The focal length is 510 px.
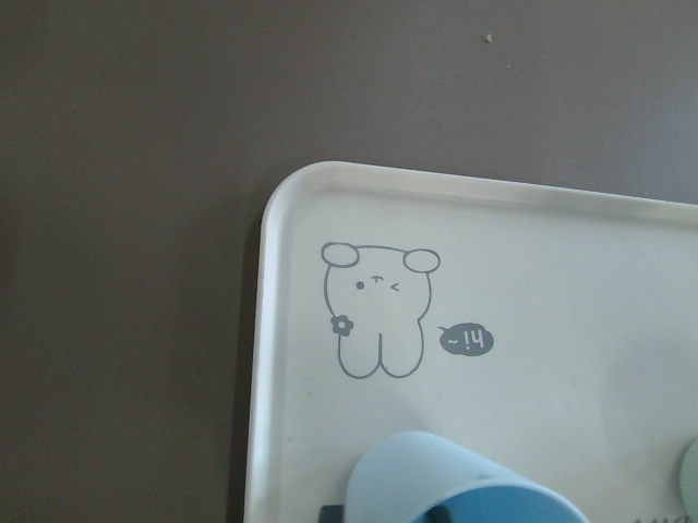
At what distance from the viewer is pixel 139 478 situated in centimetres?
20.5

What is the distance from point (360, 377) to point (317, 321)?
0.032 m

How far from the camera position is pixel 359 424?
230 millimetres

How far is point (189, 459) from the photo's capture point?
21.1 centimetres

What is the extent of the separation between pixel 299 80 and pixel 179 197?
8.4cm

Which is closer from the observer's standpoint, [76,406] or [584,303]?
[76,406]

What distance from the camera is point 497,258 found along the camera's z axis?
262mm

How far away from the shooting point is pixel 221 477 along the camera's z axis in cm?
21.3

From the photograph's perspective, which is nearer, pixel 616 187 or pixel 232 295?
pixel 232 295

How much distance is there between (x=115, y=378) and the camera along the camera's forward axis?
20.9 centimetres

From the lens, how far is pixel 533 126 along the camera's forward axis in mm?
284

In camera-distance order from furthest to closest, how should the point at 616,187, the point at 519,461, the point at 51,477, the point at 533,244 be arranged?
the point at 616,187 → the point at 533,244 → the point at 519,461 → the point at 51,477

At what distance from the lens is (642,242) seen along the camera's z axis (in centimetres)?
28.7

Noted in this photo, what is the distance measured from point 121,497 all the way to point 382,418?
0.370 ft

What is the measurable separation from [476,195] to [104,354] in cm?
19.0

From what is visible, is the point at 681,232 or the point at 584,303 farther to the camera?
the point at 681,232

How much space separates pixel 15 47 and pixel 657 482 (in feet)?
1.227

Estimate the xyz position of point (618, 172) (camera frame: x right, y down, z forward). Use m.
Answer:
(0.156, -0.053, 0.293)

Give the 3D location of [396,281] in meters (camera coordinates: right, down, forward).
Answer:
(0.023, 0.008, 0.246)

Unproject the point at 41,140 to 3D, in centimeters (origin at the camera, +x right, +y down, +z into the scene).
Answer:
(-13.2, -5.3, 21.7)

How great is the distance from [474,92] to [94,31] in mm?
191

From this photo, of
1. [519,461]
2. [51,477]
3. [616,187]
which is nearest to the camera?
[51,477]

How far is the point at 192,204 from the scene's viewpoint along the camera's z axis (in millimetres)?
229
